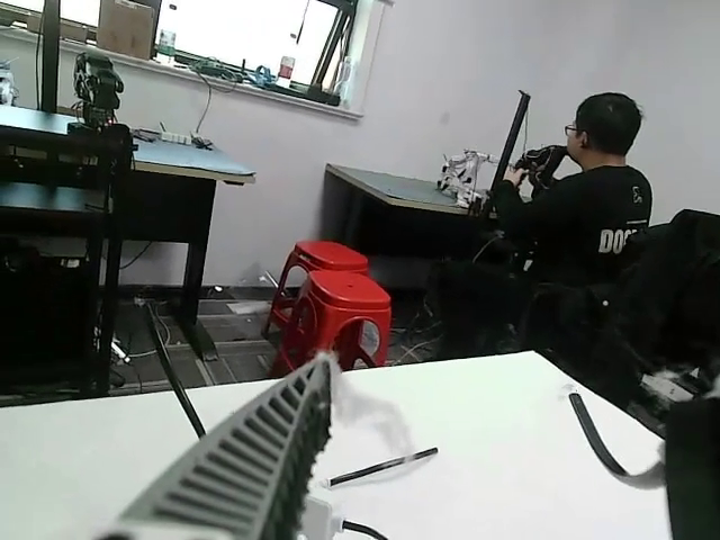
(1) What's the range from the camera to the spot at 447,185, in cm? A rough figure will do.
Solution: approx. 168 cm
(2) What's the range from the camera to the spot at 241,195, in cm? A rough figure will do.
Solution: approx. 159 cm
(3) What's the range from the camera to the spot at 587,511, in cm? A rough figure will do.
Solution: approx. 40 cm
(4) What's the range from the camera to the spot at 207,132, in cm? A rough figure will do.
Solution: approx. 147 cm
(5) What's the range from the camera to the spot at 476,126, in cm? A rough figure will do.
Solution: approx. 192 cm
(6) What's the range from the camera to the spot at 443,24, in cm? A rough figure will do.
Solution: approx. 168 cm
